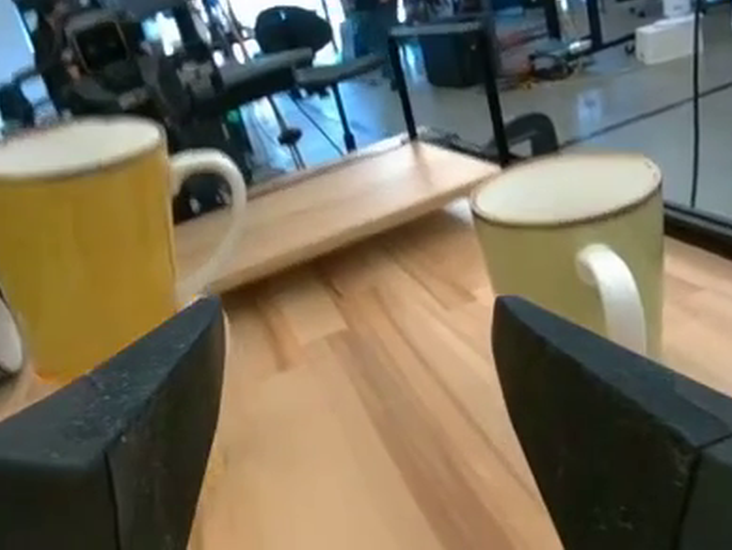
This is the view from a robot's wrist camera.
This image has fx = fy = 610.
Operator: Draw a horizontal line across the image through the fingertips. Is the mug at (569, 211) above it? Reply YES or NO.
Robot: YES
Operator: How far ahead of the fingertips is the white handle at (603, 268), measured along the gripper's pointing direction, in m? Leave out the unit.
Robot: 0.145
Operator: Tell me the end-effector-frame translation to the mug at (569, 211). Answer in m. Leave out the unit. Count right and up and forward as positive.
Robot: (0.113, -0.045, 0.175)
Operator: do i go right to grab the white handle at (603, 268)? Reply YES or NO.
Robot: YES
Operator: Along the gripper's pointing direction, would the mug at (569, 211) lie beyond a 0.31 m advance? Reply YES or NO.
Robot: NO
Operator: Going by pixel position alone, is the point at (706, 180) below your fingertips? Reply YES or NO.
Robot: NO
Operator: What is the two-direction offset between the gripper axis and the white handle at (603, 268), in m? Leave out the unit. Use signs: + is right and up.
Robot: (0.118, -0.060)
